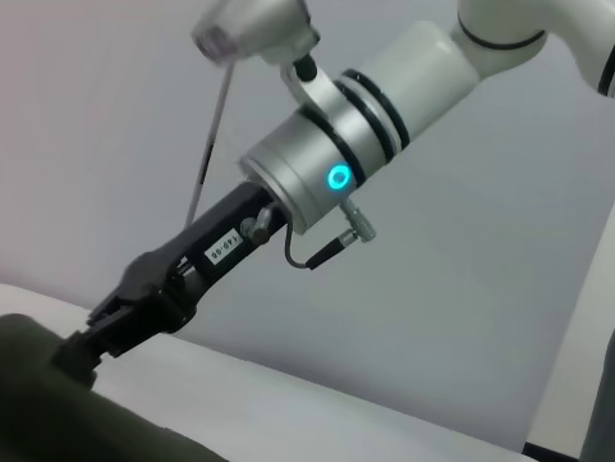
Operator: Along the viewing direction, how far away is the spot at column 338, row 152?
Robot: 45.8 centimetres.
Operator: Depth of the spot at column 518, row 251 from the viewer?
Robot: 75.2 centimetres.
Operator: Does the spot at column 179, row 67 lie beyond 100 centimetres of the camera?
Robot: No.
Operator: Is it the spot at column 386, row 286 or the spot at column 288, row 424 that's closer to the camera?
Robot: The spot at column 288, row 424.
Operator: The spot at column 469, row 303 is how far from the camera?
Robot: 76.2 centimetres.
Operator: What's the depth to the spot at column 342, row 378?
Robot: 77.9 centimetres.
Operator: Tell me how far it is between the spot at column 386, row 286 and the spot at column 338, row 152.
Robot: 33.0 centimetres.
